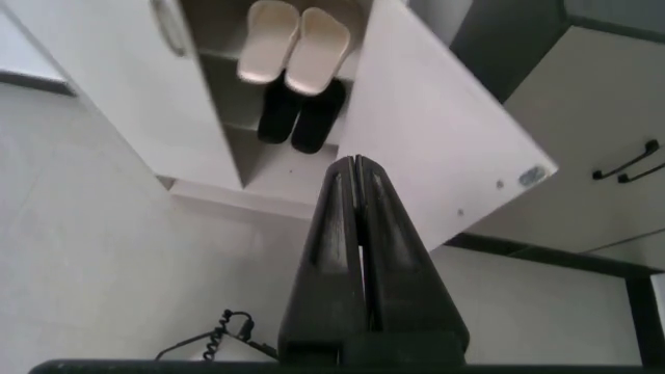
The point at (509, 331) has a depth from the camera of 43.1 inches.
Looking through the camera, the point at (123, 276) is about 39.7 inches away.
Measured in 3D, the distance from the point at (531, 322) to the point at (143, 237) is 50.2 inches.
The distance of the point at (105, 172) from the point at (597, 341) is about 67.5 inches.
